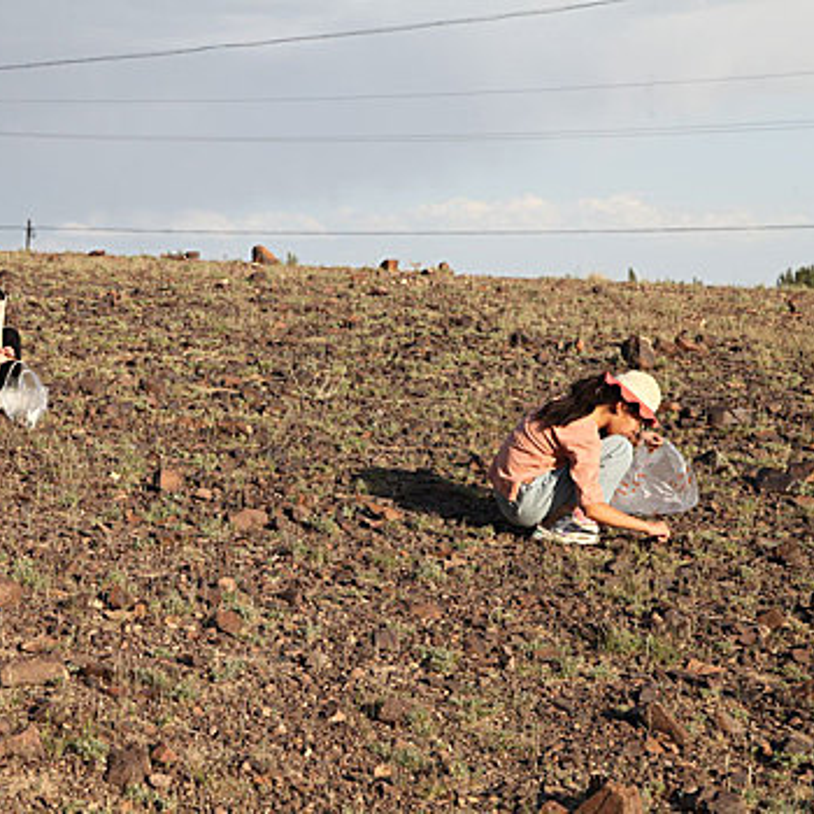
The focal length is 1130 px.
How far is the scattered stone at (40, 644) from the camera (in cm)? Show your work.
Edge pixels: (17, 646), (58, 643)
Actual size ≈ 20.6 cm
Size in pixels = sqrt((58 - 17)^2 + (646 - 643)^2) = 41 px
Depth = focal length * actual size / size in pixels = 1130 * 20.6 / 41 = 567.8 cm
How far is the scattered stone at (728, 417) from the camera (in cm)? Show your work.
Edge pixels: (707, 417), (750, 417)
Actual size ≈ 40.6 cm
Size in pixels = 750 - 707 = 43 px
Depth = focal length * actual size / size in pixels = 1130 * 40.6 / 43 = 1066.9 cm
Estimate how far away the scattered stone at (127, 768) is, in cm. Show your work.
Edge pixels: (106, 765), (150, 765)
Actual size ≈ 17.9 cm
Size in pixels = 150 - 106 = 44 px
Depth = focal length * actual size / size in pixels = 1130 * 17.9 / 44 = 459.7 cm
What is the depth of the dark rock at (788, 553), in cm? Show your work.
Edge pixels: (770, 554), (805, 554)
Actual size ≈ 22.5 cm
Size in pixels = 805 - 770 = 35 px
Depth = focal length * actual size / size in pixels = 1130 * 22.5 / 35 = 726.4 cm
